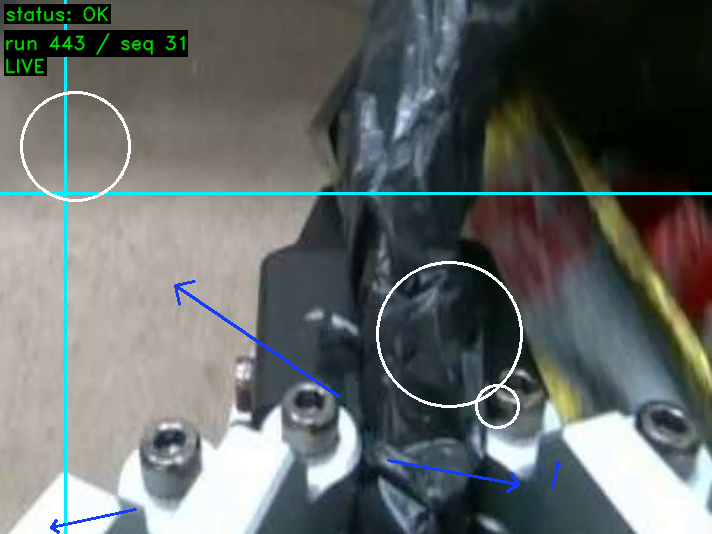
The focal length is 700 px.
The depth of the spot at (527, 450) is 10.1 cm.
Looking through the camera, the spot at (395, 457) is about 10.0 cm away.
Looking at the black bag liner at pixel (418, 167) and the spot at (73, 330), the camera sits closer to the black bag liner at pixel (418, 167).
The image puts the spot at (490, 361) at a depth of 10.9 cm.
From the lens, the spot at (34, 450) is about 51.0 cm away.
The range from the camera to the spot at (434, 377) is 10.2 cm.
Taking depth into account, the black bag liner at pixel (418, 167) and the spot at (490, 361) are 2.4 cm apart.
